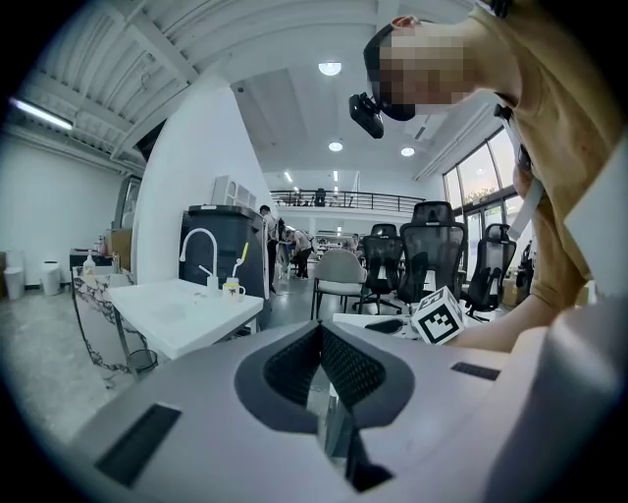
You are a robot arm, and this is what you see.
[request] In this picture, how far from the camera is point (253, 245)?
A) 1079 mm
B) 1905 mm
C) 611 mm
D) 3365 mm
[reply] A
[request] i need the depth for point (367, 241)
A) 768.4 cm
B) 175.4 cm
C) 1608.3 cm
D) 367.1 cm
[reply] B
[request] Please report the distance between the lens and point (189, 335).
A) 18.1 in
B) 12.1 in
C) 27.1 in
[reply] B
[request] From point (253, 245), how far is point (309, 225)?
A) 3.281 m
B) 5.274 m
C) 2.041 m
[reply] B
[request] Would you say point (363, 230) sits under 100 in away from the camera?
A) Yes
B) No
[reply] B
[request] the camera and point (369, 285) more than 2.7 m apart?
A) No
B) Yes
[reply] A
